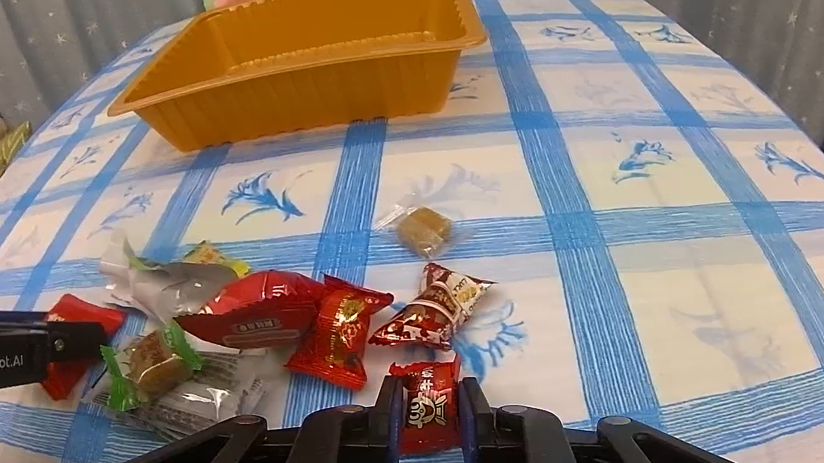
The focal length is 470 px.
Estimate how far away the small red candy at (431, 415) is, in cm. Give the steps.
Real size ≈ 2.7 cm
Opposite edges: (424, 362), (436, 452)
Size in the image = √((436 - 424)² + (452 - 362)²) = 91 px
Depth = focal length × real size / size in the image = 470 × 2.7 / 91 = 13.9 cm
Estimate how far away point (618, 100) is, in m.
0.308
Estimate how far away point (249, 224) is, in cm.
25.6
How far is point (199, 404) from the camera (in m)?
0.155
